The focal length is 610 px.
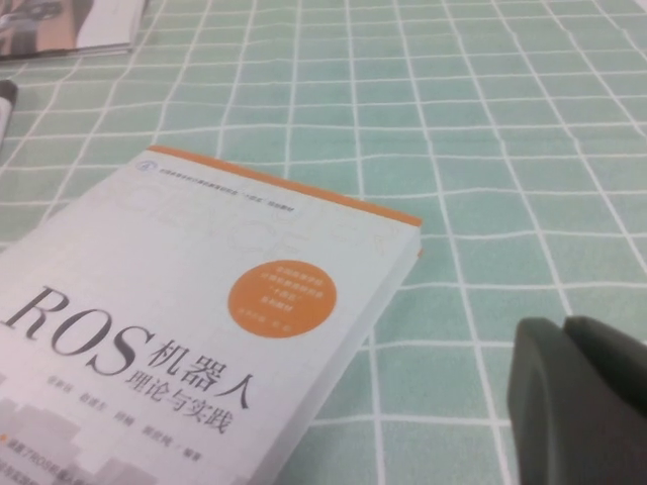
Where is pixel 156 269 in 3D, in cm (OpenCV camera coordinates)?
(-8.2, 1.0, 31.5)

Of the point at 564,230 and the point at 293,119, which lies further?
the point at 293,119

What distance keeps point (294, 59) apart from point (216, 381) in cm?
35.6

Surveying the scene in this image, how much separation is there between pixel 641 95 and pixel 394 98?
17.9 centimetres

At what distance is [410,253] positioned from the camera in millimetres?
321

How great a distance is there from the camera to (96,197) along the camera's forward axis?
1.202ft

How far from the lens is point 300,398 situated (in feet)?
0.81

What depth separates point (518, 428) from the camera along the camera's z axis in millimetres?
113

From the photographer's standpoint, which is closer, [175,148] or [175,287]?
[175,287]

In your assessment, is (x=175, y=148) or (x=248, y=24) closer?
(x=175, y=148)

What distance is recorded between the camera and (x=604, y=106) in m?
0.44

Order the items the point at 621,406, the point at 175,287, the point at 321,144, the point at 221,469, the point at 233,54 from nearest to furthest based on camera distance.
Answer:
1. the point at 621,406
2. the point at 221,469
3. the point at 175,287
4. the point at 321,144
5. the point at 233,54

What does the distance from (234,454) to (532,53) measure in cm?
43.0

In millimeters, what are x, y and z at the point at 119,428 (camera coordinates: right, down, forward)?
(-77, 71, 243)

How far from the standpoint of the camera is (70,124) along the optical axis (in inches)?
18.32

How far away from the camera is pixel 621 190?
367mm

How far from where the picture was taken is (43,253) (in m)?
0.33

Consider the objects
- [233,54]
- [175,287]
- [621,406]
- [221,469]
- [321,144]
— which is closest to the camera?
[621,406]

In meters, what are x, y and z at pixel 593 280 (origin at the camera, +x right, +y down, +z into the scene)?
(0.141, 0.016, 0.311)

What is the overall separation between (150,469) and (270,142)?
0.845 ft

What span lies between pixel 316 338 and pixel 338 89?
0.27m

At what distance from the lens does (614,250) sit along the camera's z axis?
32.8cm

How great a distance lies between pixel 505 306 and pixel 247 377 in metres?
0.13
